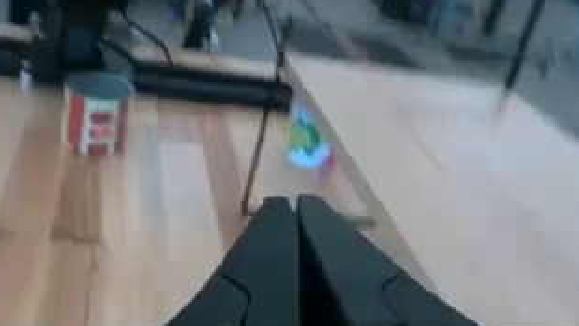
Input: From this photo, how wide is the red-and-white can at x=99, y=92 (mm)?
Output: Close to 61 millimetres.
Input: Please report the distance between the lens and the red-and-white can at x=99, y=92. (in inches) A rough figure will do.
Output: Estimated at 22 inches.
